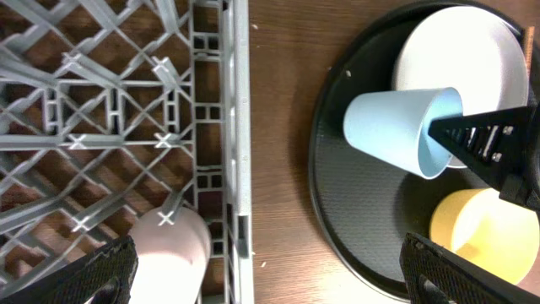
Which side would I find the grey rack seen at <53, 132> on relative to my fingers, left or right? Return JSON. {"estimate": "left"}
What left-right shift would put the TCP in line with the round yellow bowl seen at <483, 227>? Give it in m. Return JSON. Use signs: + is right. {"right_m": 0.275}
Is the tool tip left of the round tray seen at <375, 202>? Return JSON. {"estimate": true}
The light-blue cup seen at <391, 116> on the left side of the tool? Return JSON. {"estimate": false}
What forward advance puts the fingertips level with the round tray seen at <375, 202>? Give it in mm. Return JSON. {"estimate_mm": 196}
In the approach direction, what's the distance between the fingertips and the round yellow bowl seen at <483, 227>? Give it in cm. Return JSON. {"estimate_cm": 20.2}
